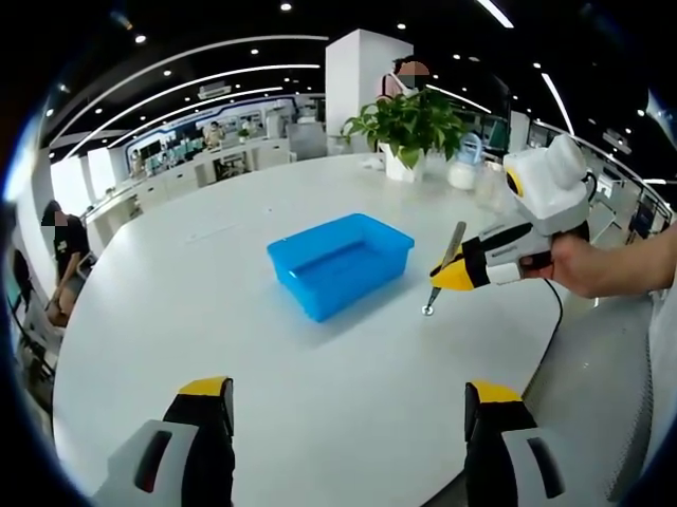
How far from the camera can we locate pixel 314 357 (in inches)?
8.75

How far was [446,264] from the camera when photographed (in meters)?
0.227

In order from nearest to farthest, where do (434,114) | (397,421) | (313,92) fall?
(397,421) < (434,114) < (313,92)

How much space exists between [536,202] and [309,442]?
27.4cm

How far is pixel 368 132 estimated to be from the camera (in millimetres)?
626

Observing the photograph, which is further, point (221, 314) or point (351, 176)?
point (351, 176)

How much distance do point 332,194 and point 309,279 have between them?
0.357 metres

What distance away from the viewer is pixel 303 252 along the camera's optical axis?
0.323 m

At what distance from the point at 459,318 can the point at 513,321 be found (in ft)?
0.291

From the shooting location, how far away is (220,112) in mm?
3517

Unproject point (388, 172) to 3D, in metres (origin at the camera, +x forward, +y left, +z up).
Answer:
(0.735, -0.136, 0.363)

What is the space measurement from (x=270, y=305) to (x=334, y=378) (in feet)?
0.432

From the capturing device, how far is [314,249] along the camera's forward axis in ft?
1.098

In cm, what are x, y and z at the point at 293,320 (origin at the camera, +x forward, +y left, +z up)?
(26.1, 6.9, -5.7)

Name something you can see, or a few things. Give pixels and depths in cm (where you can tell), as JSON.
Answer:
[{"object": "tweezers", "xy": [454, 241]}, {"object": "container", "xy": [318, 301], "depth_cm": 23.5}, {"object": "washer", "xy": [425, 311], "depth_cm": 27.0}]

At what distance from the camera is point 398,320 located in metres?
0.260

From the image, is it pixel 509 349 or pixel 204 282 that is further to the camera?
pixel 204 282

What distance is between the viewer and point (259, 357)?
0.219 meters
